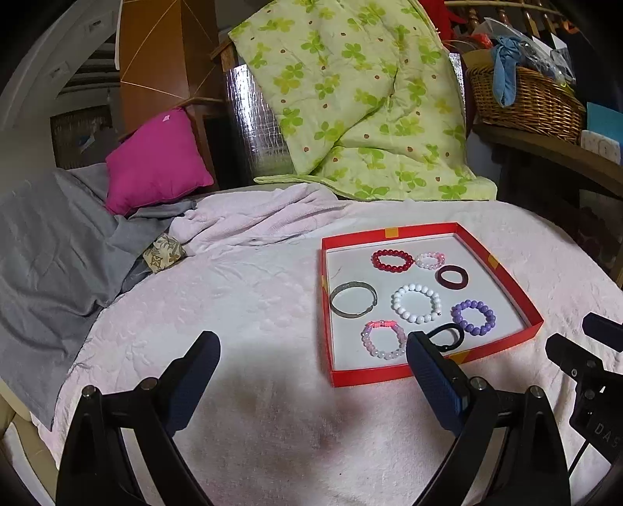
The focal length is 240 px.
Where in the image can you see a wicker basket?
(525, 101)

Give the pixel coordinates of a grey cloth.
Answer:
(58, 242)

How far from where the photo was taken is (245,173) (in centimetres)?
100.9

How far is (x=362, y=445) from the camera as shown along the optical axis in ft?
0.53

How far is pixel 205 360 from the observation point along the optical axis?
0.302ft

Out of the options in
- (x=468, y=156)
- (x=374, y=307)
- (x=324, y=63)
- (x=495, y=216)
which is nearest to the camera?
(x=374, y=307)

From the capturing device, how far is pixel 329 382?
8.75 inches

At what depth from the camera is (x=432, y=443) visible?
0.14 metres

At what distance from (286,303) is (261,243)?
0.26 metres

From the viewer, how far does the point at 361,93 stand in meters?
0.68

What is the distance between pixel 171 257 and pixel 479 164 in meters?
1.25

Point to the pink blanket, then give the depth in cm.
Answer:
[252,296], 35.7 cm

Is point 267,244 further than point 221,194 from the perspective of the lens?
No

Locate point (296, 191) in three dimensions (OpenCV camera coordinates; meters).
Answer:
(-0.035, -0.185, 0.561)

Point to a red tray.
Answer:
[329, 310]

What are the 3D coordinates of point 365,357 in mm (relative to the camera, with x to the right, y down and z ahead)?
(57, 95, 236)

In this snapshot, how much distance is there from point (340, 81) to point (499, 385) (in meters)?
0.94

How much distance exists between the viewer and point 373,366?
22.4 cm

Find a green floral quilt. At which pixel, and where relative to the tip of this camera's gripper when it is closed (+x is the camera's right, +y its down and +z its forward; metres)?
[361, 104], offset (0.184, -0.624, 0.577)

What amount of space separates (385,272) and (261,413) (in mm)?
256

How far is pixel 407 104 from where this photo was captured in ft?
2.31
